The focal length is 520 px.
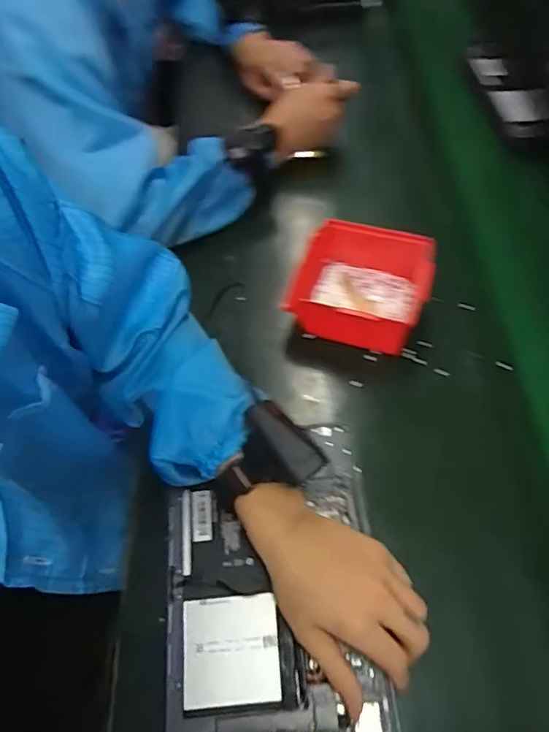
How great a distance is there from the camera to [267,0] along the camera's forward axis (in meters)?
0.89

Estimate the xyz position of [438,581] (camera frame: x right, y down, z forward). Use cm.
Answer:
(16.2, 21.3, 51.6)

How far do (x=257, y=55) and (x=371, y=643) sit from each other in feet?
2.57

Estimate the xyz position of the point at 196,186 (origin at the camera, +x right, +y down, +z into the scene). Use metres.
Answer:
(-0.092, -0.212, 0.617)

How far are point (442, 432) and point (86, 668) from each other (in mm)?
407

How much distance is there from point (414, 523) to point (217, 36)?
2.586 feet

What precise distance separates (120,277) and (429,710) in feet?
1.48

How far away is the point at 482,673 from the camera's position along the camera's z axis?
463mm

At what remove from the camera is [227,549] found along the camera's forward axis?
17.31 inches

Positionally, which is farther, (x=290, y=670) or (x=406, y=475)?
(x=406, y=475)

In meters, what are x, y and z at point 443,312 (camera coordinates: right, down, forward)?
(0.190, -0.060, 0.585)

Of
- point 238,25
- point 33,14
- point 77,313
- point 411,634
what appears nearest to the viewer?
point 77,313

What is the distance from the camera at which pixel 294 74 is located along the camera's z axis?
0.77 meters

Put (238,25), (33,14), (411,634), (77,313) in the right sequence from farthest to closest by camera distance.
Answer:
(238,25) > (33,14) > (411,634) > (77,313)

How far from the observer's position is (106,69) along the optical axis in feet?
1.82

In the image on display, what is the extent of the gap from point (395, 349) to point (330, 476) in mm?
162

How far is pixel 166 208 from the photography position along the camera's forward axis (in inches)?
23.86

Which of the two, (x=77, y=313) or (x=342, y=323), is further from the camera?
(x=342, y=323)

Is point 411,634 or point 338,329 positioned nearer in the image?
point 411,634

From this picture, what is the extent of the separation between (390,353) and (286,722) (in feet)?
1.12

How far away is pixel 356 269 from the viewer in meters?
0.61

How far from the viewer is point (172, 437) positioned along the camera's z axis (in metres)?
0.40

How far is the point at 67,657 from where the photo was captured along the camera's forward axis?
471 millimetres
